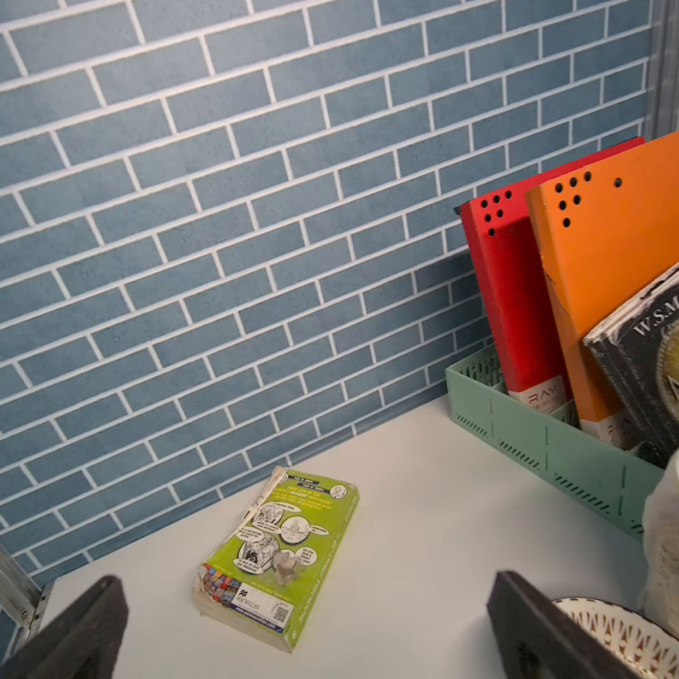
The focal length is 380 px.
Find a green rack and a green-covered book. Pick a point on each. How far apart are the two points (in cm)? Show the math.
Green rack: pixel (586, 468), depth ≈ 38.8 cm
Green-covered book: pixel (261, 576), depth ≈ 40.6 cm
Offset across the image ≈ 35.2 cm
Depth offset = 40.6 − 38.8 = 1.8 cm
Straight-line distance = √(offset across the image² + depth offset²) = √(35.2² + 1.8²) = 35.2 cm
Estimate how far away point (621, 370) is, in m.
0.32
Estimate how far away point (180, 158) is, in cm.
44.8
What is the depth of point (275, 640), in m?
0.37
